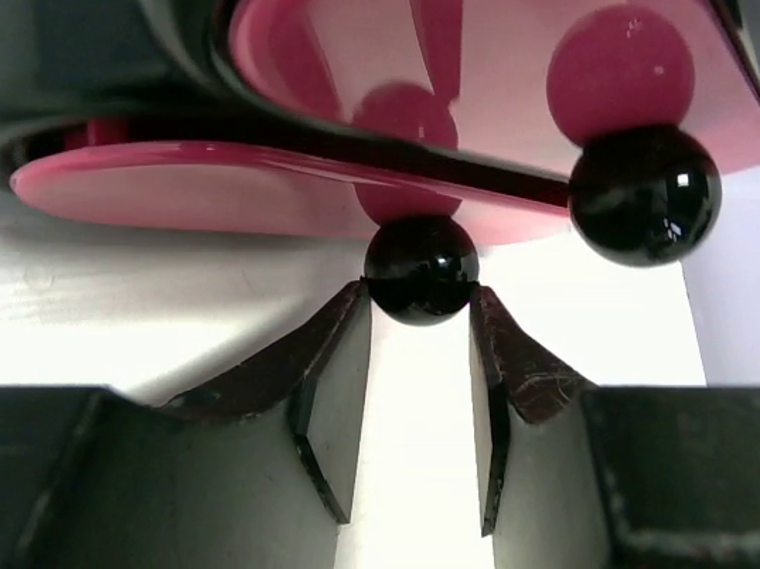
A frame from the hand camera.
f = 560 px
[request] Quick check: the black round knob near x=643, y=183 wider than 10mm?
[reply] Yes
